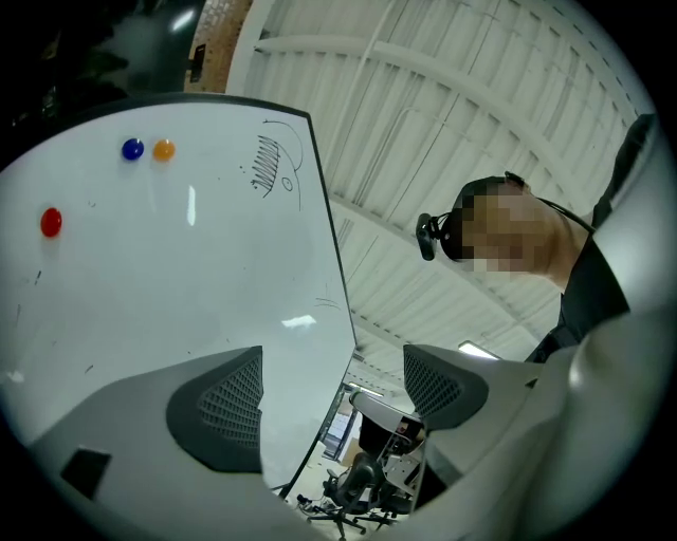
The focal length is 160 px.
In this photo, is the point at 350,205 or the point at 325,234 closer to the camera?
the point at 325,234

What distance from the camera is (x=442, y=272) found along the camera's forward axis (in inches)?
60.16

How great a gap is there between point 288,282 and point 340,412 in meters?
6.097

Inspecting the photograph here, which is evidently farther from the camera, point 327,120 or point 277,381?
point 327,120

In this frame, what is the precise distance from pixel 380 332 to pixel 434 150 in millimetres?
2736

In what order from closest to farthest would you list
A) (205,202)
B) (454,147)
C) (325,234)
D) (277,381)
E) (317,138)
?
(205,202), (277,381), (325,234), (454,147), (317,138)

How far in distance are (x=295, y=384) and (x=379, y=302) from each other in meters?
2.121

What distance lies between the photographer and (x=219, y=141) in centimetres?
18.1

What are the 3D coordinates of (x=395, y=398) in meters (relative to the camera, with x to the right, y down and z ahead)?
(1.864, 4.189, 4.138)

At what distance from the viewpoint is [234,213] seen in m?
0.236

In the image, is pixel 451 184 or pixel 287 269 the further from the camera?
pixel 451 184

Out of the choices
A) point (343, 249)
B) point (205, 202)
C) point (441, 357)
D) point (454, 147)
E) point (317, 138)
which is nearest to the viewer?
point (441, 357)

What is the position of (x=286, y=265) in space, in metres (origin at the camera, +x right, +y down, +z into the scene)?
(-0.121, -0.008, 0.367)

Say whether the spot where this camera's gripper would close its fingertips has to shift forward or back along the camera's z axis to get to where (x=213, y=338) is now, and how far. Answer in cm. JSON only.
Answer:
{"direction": "forward", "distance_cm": 10.1}

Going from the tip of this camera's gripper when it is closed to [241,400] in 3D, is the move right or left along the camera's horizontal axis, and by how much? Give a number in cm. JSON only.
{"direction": "left", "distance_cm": 5.4}

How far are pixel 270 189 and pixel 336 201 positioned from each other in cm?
140.6

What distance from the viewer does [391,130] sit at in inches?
42.94

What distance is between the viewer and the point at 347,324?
31.34 inches

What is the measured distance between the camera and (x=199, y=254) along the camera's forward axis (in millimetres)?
191

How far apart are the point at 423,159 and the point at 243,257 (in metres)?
1.591

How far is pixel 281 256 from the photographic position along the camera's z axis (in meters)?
0.352

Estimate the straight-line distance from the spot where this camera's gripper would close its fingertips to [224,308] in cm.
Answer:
23.3

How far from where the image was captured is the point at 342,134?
1.248m

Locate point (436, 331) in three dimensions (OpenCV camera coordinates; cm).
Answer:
(160.8, 101.0, 225.1)

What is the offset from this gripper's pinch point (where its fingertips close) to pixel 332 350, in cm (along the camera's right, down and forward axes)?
(-2.8, 30.3, 54.4)

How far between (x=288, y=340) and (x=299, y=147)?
1.689ft

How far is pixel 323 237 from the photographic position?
0.514 metres
